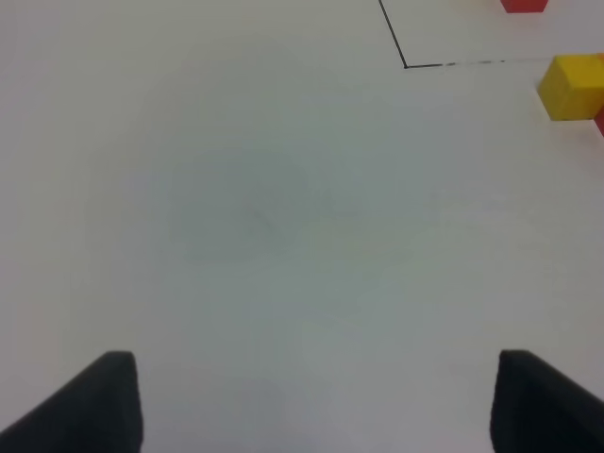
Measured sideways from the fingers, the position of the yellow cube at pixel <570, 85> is 21.1 cm right.
